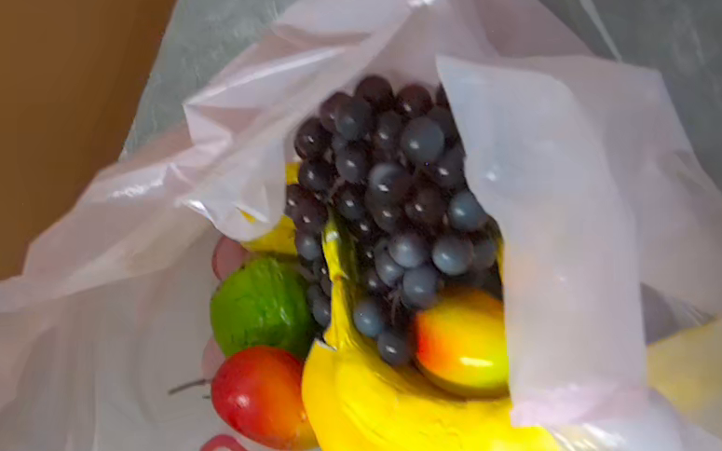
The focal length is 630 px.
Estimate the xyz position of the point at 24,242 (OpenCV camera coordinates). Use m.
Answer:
(-0.365, 0.018, 0.638)

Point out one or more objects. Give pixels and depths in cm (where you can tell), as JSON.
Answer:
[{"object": "plastic bag", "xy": [50, 374]}, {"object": "visible fruits", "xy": [388, 199], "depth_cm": 27.8}]

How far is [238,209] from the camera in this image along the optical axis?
0.229m

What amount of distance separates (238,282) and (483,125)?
9.21 inches

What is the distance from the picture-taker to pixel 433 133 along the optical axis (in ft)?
0.902

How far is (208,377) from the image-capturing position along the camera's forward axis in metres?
0.370

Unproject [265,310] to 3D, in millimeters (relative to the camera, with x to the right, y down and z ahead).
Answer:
(-60, 49, 372)

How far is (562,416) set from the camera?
0.175m

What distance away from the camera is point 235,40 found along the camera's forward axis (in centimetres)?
56.0

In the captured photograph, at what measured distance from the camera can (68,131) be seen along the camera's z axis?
2.129 ft

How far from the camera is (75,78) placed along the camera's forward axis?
0.644 m

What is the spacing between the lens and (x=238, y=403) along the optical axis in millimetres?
335
